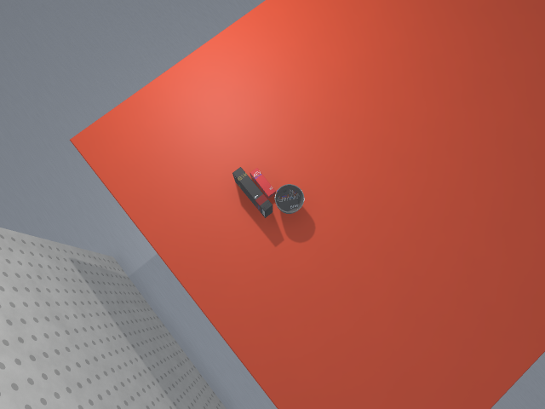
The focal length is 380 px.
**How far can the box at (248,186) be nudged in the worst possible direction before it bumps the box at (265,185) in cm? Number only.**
1.0

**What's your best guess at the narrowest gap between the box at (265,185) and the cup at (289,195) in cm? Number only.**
1.1

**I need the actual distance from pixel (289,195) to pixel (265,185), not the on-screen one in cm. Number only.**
5.0

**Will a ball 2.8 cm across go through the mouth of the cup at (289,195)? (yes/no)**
Yes.

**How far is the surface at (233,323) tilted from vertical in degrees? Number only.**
90

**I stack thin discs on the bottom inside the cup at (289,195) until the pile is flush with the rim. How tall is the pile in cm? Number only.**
4.1

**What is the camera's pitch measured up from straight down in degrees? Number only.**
14

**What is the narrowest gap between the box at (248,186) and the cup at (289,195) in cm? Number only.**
0.7

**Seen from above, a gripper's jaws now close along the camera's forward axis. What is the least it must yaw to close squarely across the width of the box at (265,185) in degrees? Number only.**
53

